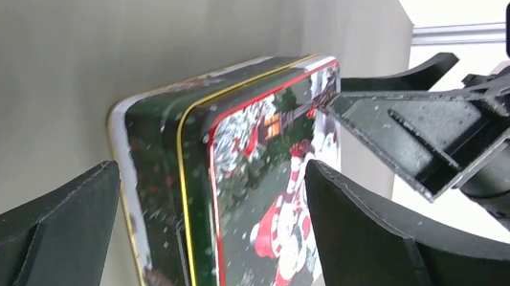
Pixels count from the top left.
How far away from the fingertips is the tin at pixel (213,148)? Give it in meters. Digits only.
0.015
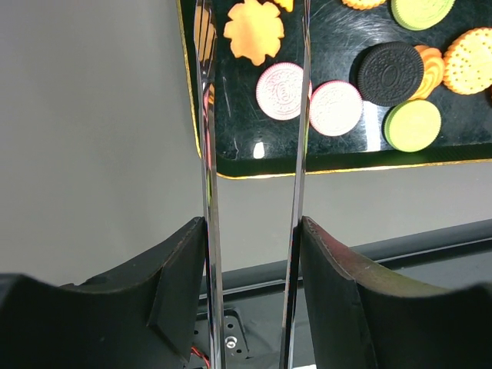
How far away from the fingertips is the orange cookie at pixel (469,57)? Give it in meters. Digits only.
0.221
